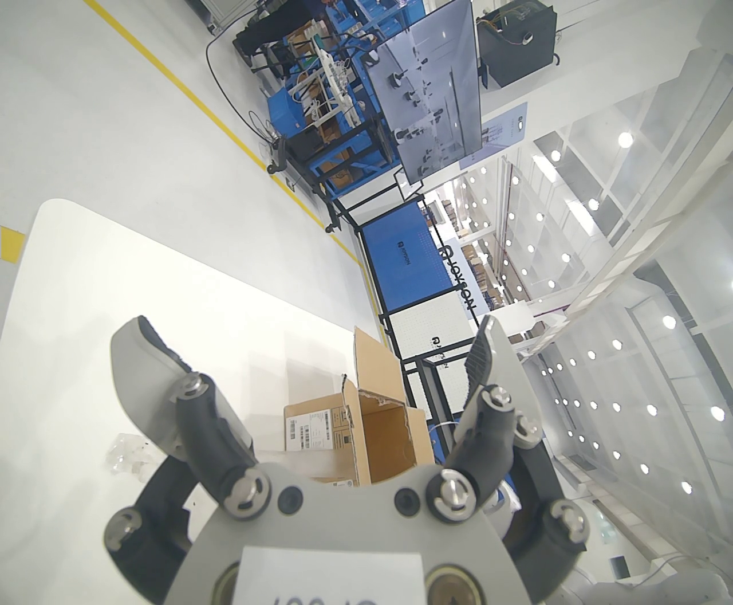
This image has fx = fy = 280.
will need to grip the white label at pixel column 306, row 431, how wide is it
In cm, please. 5.9 centimeters
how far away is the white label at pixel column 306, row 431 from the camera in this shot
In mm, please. I'd say 476 millimeters.
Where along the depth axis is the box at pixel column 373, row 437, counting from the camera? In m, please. Roughly 0.717 meters from the viewpoint.
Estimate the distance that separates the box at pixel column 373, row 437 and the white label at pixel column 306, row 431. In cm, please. Looks like 30.3 centimeters.
